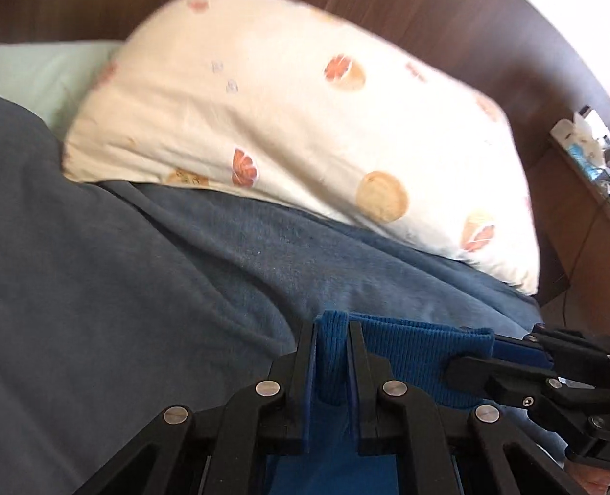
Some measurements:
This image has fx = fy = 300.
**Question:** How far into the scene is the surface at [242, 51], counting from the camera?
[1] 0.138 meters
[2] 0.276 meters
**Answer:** 2

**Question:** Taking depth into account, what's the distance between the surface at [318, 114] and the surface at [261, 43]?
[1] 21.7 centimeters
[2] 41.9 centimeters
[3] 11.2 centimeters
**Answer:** 3

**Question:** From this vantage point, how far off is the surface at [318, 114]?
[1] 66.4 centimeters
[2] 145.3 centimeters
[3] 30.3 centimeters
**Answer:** 3

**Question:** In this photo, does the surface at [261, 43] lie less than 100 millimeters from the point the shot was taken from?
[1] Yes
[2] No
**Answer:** 2

